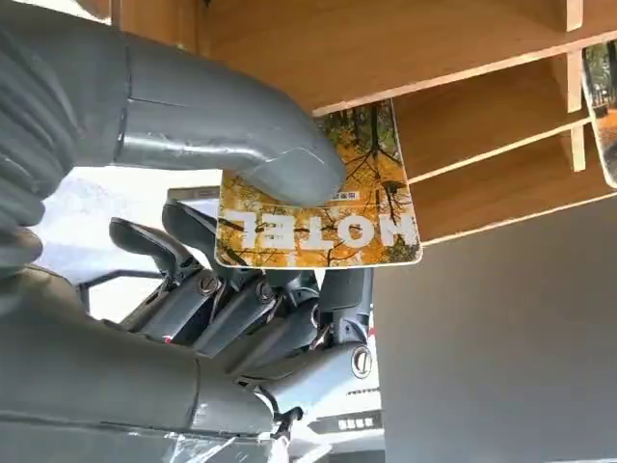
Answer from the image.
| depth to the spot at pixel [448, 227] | 13.7 cm |
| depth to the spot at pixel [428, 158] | 12.1 cm |
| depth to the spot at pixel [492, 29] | 9.6 cm |
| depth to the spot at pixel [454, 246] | 23.9 cm |
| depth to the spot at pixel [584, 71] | 10.3 cm |
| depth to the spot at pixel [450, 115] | 12.2 cm |
